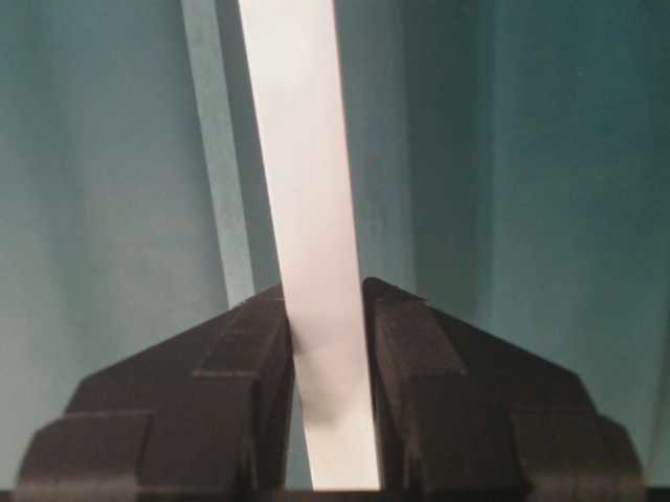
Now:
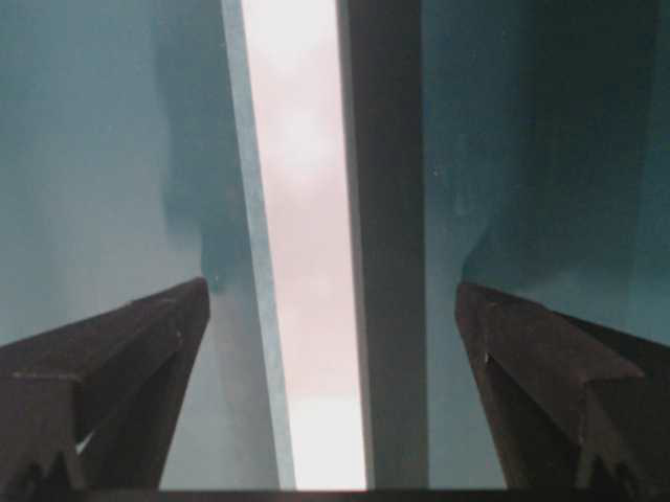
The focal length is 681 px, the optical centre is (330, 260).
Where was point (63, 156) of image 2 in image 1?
[68, 63]
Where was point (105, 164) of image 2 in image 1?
[98, 69]
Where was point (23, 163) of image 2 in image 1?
[40, 69]
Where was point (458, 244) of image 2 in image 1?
hidden
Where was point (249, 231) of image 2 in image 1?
[199, 116]
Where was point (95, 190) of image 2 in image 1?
[91, 88]
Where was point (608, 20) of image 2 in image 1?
out of view
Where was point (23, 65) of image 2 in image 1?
out of view
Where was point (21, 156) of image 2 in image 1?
[39, 64]
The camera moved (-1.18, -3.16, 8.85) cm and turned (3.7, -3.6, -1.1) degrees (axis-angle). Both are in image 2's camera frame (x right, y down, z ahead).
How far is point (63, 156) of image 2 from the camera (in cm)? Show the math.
Same point in image 1: (68, 63)
Lens distortion: small
Corrected for the turn = (68, 63) rotated by (-3.7, 3.6, 1.1) degrees = (123, 109)
Parallax in x = 123 − 63 = 60 px
Pixels from centre = 123 − 330 = -207 px
Depth = (focal length × move right − pixels from centre × move ahead) / parallax = (681 × (-1.18) − (-207) × 8.85) / 60 = (-803.58 − (-1831.95)) / 60 = 1028.37 / 60 = 17.1 cm
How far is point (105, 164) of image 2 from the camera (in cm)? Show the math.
Same point in image 1: (98, 69)
Lens distortion: small
Corrected for the turn = (98, 69) rotated by (-3.7, 3.6, 1.1) degrees = (151, 115)
Parallax in y = 115 − 164 = -49 px
Pixels from centre = 115 − 260 = -145 px
Depth = (focal length × move down − pixels from centre × move ahead) / parallax = (681 × (-3.16) − (-145) × 8.85) / (-49) = (-2151.96 − (-1283.25)) / (-49) = -868.71 / (-49) = 17.7 cm
